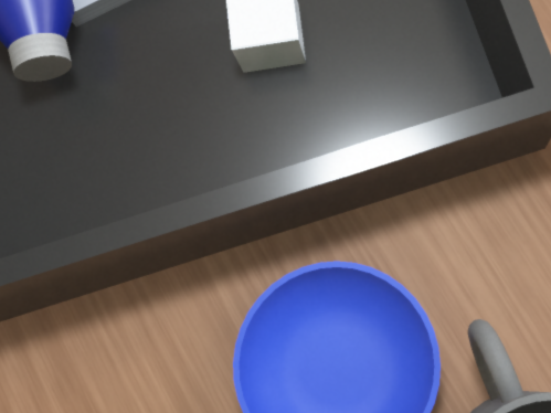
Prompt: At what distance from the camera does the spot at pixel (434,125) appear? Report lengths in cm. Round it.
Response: 39

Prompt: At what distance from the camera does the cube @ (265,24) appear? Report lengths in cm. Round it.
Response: 45

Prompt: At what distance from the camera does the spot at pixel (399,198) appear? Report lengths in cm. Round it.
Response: 46

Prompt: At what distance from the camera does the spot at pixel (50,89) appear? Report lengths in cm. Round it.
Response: 50

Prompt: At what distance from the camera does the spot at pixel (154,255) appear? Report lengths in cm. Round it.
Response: 43

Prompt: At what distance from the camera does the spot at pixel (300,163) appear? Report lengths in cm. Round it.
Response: 39

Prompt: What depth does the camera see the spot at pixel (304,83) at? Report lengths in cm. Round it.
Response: 48

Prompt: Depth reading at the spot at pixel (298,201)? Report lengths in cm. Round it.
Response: 41

